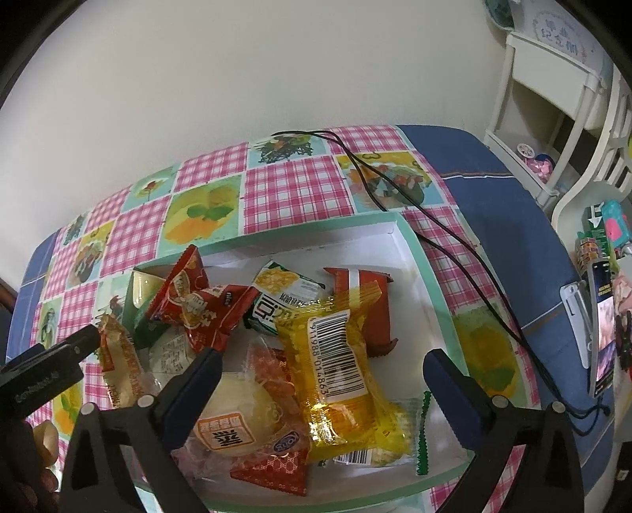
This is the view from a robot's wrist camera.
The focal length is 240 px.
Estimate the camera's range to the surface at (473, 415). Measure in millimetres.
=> about 57mm
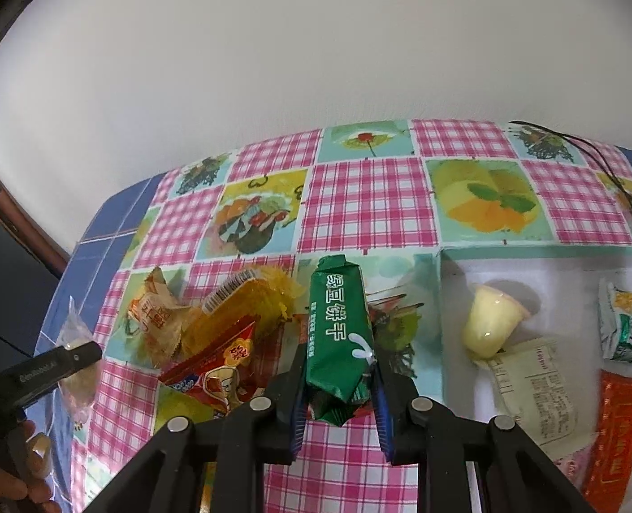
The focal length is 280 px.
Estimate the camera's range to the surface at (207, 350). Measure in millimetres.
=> about 151mm
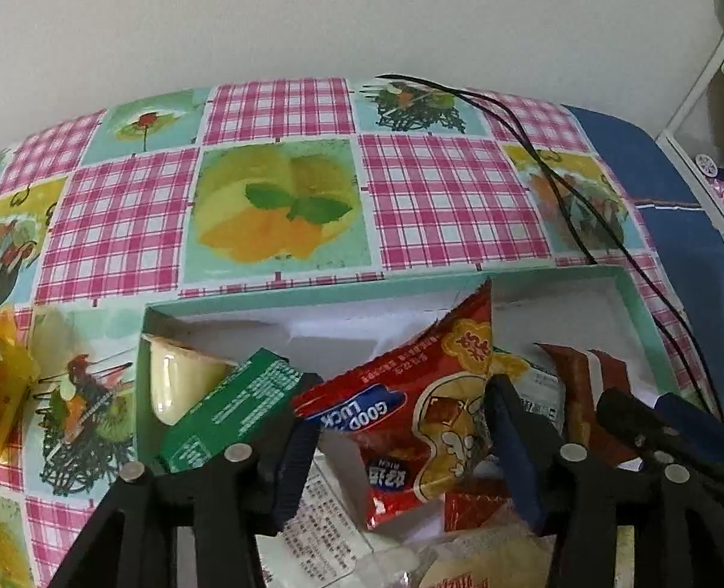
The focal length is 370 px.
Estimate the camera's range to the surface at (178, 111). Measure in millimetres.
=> about 269mm
